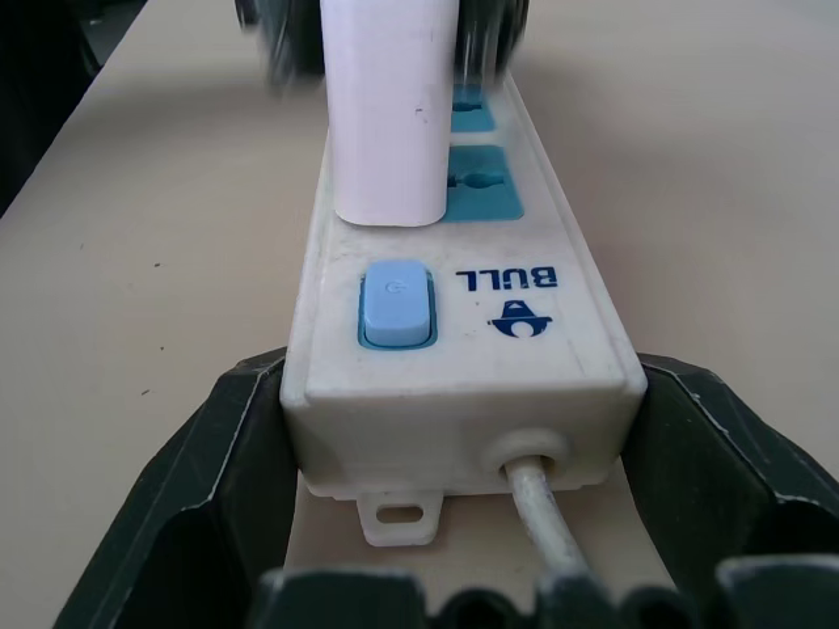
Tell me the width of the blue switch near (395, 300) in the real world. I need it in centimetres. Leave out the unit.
1.1
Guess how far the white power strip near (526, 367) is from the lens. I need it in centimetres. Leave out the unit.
7.8
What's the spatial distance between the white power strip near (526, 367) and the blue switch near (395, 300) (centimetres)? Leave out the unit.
2.3
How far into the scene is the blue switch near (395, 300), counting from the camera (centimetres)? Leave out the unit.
8.5
